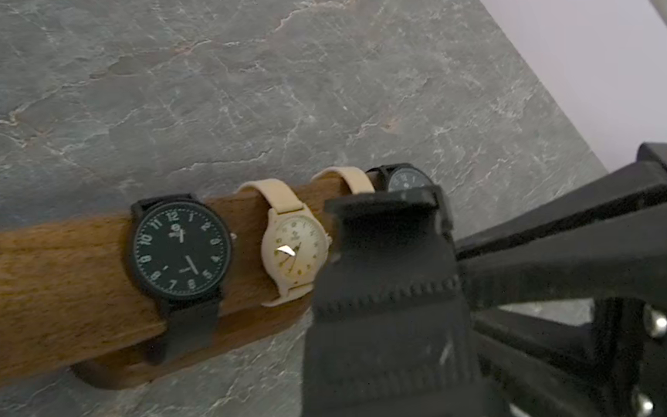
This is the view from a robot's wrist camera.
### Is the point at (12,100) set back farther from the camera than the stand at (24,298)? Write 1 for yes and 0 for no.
1

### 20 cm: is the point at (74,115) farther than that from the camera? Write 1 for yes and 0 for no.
1

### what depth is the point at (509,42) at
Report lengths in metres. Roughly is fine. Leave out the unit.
0.68

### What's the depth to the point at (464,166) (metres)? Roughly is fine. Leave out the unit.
0.49

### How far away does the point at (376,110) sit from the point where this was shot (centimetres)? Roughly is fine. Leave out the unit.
47

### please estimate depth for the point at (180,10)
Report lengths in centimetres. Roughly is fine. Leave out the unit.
43

